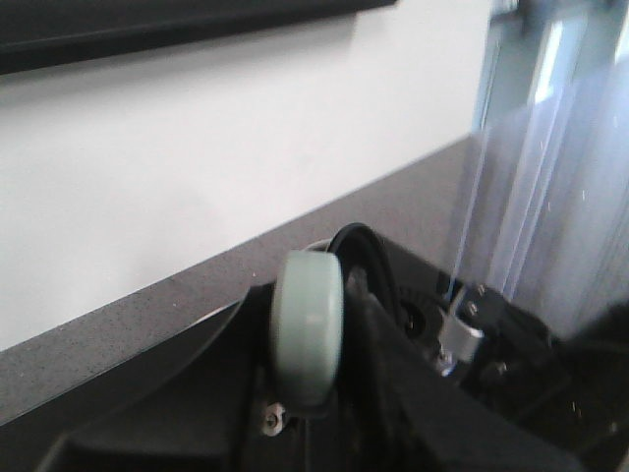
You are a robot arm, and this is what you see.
Would you say the spot at <460, 195> or the spot at <528, 322> is farther from the camera?
spot at <460, 195>
How far is it from the spot at <177, 25> over to the spot at <314, 164> in centimeters? Digits only.
36.8
Which sits in front relative to the camera, the spot at <314, 164> or the spot at <257, 378>?
spot at <257, 378>
Can you measure the spot at <257, 378> to the spot at <409, 26> in centimeters? Digits only.
80.5
The spot at <460, 195> from the spot at <85, 336>, distance in centimeters? Digits only.
63.7
How far from the camera would you say the spot at <177, 25> is in centimeters? Digits only.
44.2
